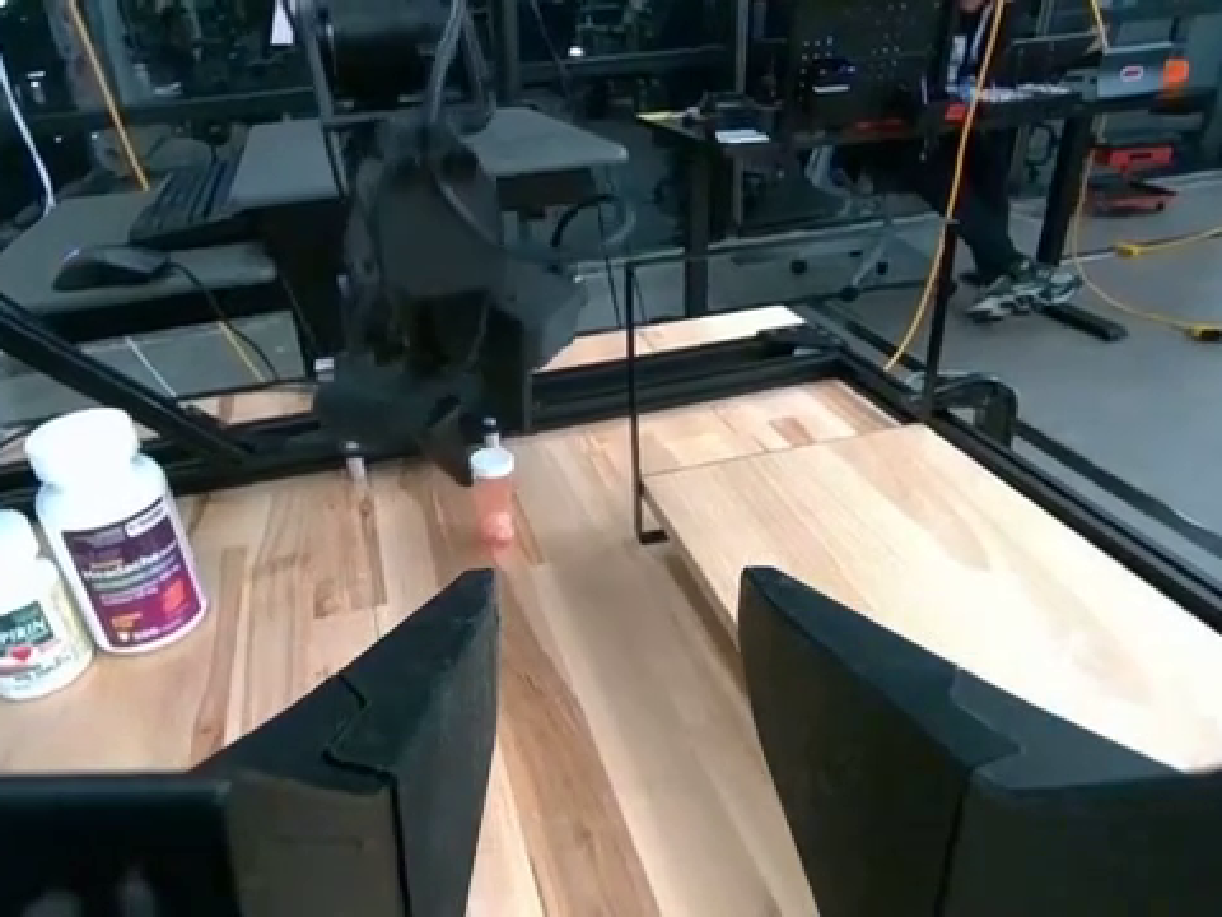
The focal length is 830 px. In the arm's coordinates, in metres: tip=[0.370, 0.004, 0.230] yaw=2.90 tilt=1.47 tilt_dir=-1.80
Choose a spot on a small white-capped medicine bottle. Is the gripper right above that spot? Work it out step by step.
Small white-capped medicine bottle: pixel (105, 505)
Going straight down, the gripper lands: below the picture
Offset right in the picture ≈ -0.253 m
Offset up in the picture ≈ 0.277 m
Picture right, in the arm's axes = (cos(yaw), sin(yaw)) = (cos(2.90), sin(2.90)) = (-0.971, 0.239)
Picture up, in the arm's axes = (-sin(yaw), cos(yaw)) = (-0.239, -0.971)
Move = offset right · picture right + offset up · picture up = -0.253 · (-0.971, 0.239) + 0.277 · (-0.239, -0.971) = (0.179, -0.329) m
Target = tip + move = (0.370, 0.004) + (0.179, -0.329) = (0.549, -0.325) m
Distance to move = √(0.179² + (-0.329)²) = 0.375 m
Lined up (within 0.02 m)? 0.375 ≥ 0.02, so no
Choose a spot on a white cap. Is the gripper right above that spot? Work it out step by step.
White cap: pixel (82, 441)
Going straight down, the gripper lands: below the picture
Offset right in the picture ≈ -0.262 m
Offset up in the picture ≈ 0.290 m
Picture right, in the arm's axes = (cos(yaw), sin(yaw)) = (cos(2.90), sin(2.90)) = (-0.971, 0.239)
Picture up, in the arm's axes = (-sin(yaw), cos(yaw)) = (-0.239, -0.971)
Move = offset right · picture right + offset up · picture up = -0.262 · (-0.971, 0.239) + 0.290 · (-0.239, -0.971) = (0.185, -0.344) m
Target = tip + move = (0.370, 0.004) + (0.185, -0.344) = (0.555, -0.340) m
Distance to move = √(0.185² + (-0.344)²) = 0.391 m
Lined up (within 0.02 m)? 0.391 ≥ 0.02, so no
